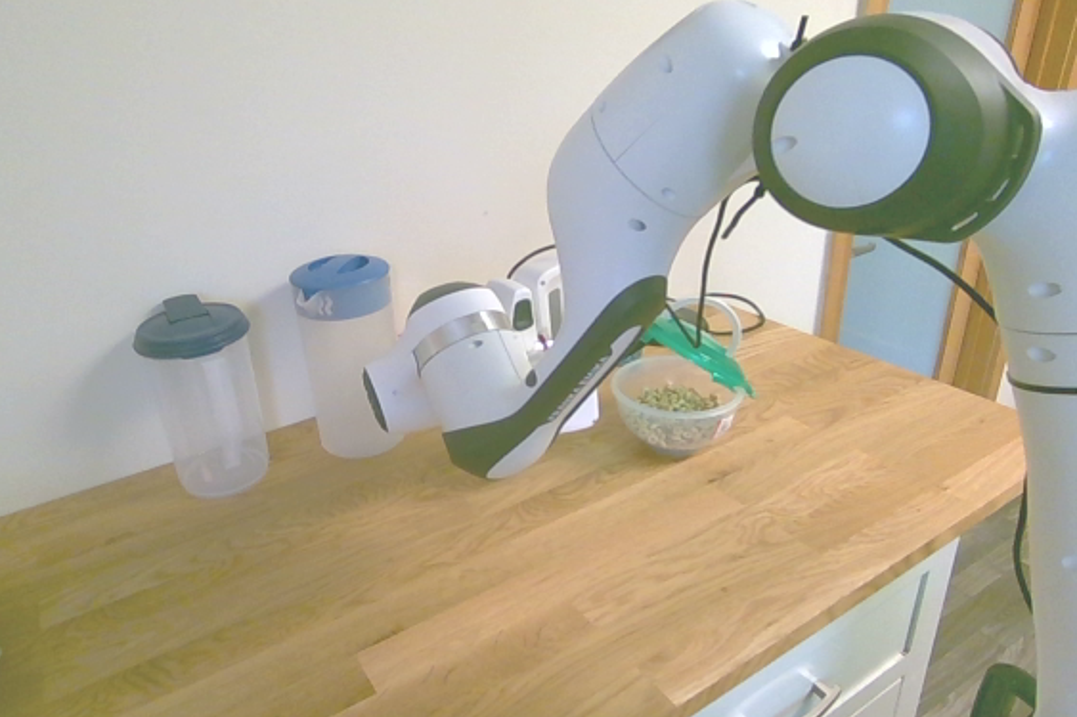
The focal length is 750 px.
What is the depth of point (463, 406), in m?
0.64
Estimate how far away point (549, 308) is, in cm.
79.9
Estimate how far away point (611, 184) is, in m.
0.49
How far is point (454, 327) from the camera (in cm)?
66.0
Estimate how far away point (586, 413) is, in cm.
85.7
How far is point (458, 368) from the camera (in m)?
0.65
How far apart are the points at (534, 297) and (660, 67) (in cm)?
35.0
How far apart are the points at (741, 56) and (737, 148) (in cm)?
5.2
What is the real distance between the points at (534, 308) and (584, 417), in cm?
15.8
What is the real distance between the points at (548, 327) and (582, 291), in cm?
27.2
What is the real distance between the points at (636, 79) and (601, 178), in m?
0.06
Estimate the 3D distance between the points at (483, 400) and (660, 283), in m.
0.18
